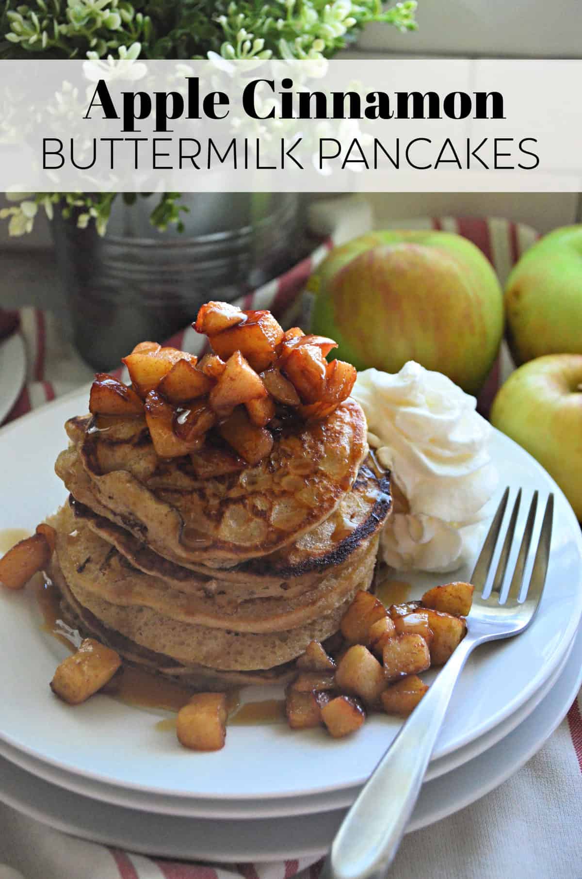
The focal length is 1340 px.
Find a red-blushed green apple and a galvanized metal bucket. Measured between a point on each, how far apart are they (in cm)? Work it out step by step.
Red-blushed green apple: pixel (412, 304), depth ≈ 60.9 cm
Galvanized metal bucket: pixel (169, 266), depth ≈ 61.8 cm
Gap in the image plane ≈ 11.2 cm
Depth gap = 61.8 − 60.9 = 0.9 cm
Straight-line distance = √(gap in the image plane² + depth gap²) = √(11.2² + 0.9²) = 11.2 cm
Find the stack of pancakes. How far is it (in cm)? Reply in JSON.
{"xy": [217, 544], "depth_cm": 41.7}
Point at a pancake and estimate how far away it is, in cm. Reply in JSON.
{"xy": [192, 604], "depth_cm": 43.2}
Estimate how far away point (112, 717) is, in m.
0.413
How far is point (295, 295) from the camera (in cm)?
67.1
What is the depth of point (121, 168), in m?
0.563
